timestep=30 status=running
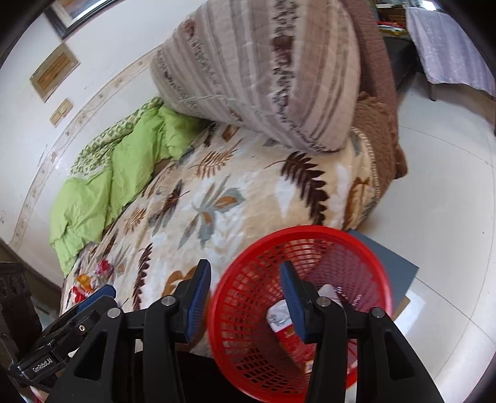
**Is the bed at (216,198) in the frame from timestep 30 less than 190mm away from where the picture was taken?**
no

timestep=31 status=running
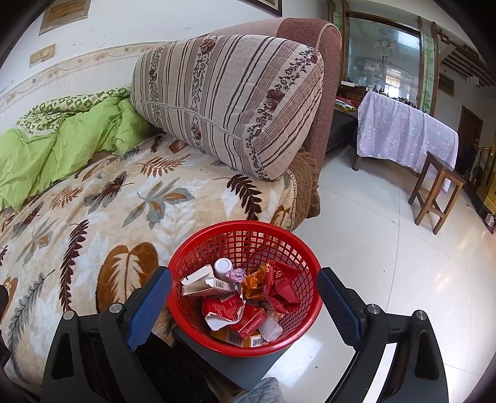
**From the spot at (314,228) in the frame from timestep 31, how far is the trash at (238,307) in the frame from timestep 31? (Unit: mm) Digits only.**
784

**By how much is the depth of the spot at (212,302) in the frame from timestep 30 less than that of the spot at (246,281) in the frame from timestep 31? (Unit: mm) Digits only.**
70

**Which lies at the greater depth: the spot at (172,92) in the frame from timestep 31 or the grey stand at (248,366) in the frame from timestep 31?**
spot at (172,92) in the frame from timestep 31

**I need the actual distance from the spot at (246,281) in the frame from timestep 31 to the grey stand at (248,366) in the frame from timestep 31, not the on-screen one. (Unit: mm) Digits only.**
177

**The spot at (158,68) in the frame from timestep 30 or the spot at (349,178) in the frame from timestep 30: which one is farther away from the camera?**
spot at (158,68) in the frame from timestep 30

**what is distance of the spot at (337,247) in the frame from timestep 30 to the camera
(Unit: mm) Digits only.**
210

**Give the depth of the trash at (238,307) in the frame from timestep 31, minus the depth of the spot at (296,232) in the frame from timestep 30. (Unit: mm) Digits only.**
41

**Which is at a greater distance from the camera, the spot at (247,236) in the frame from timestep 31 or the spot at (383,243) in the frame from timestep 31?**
spot at (383,243) in the frame from timestep 31

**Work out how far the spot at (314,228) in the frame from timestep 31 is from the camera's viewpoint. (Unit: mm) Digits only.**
954

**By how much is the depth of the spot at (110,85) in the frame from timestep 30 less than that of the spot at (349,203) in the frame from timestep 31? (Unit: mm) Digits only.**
420

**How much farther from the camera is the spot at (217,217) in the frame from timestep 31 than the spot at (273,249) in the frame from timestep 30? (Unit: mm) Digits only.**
92

